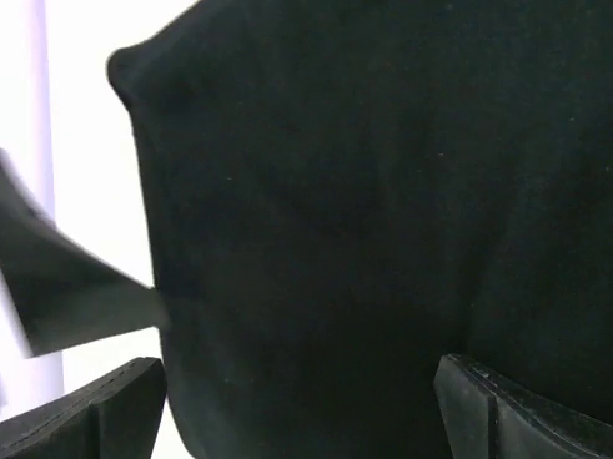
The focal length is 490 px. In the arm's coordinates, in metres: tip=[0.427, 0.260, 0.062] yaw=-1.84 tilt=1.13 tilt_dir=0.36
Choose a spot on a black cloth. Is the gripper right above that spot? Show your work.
Black cloth: pixel (391, 186)
Where the gripper would land: (387, 353)
Error right in the picture ~ 0.006 m
Error up in the picture ~ 0.057 m
Picture right, in the arm's axes = (cos(yaw), sin(yaw)) = (cos(-1.84), sin(-1.84)) = (-0.266, -0.964)
Picture up, in the arm's axes = (-sin(yaw), cos(yaw)) = (0.964, -0.266)
Move = error right * picture right + error up * picture up = 0.006 * (-0.266, -0.964) + 0.057 * (0.964, -0.266) = (0.053, -0.021) m
Goal = tip + move = (0.427, 0.260) + (0.053, -0.021) = (0.480, 0.239) m
Distance to move = sqrt(0.053**2 + (-0.021)**2) = 0.057 m
Lined up (within 0.02 m)? 0.057 >= 0.02, so no
